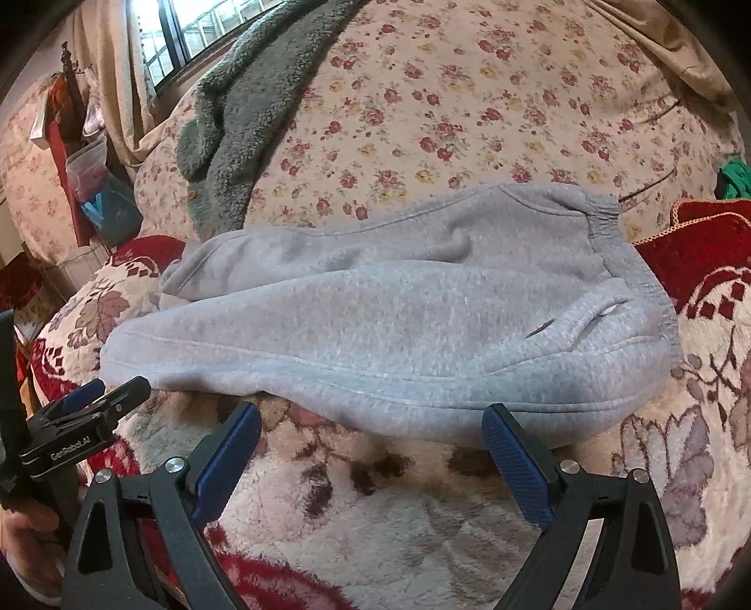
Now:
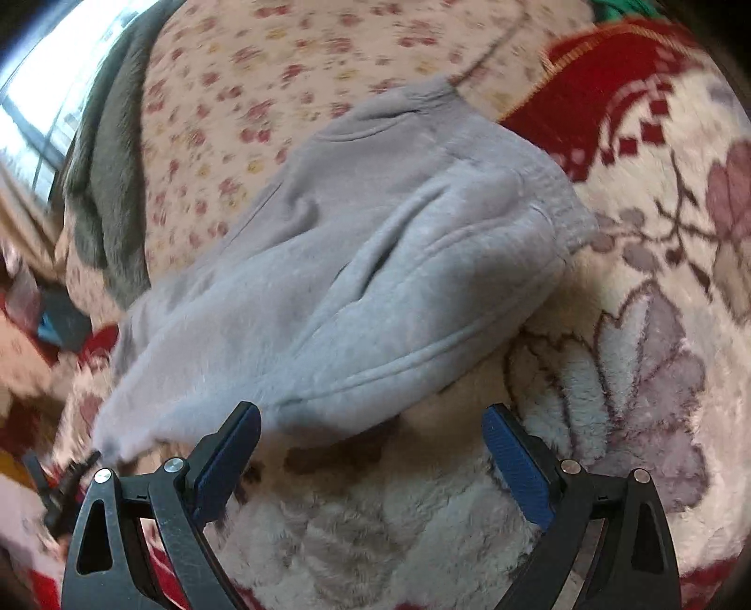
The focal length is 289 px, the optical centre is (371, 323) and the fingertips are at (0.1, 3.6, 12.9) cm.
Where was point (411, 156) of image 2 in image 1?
[566, 246]
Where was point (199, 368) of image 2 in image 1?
[336, 338]
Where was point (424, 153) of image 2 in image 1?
[577, 250]
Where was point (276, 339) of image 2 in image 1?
[458, 349]
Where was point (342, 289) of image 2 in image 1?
[556, 338]
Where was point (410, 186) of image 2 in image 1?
[564, 273]
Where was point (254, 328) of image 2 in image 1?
[437, 331]
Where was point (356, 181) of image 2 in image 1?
[514, 241]
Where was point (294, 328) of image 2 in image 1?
[477, 347]
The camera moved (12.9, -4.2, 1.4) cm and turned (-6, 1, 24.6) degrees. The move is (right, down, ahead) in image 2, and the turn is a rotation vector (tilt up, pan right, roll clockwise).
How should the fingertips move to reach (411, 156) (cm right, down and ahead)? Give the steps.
Match in image 1: (566, 246)
Lens distortion: too large to triangulate
Estimated depth ≈ 26.2 cm
Right of the camera ≈ 4.1 cm
Down from the camera ≈ -17.3 cm
Offset = (right, down, depth) - fingertips = (4.1, -17.3, 26.2) - (0.1, 3.6, 12.9) = (4.0, -20.9, 13.3) cm
Would the fingertips close on that exact spot? no
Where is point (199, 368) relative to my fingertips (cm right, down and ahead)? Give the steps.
Match in image 1: (336, 338)
Lens distortion: too large to triangulate
Estimated depth ≈ 23.1 cm
Right of the camera ≈ -16.0 cm
Down from the camera ≈ 4.2 cm
Offset = (right, down, depth) - fingertips = (-16.0, 4.2, 23.1) - (0.1, 3.6, 12.9) = (-16.1, 0.6, 10.2) cm
Would the fingertips close on that exact spot? no
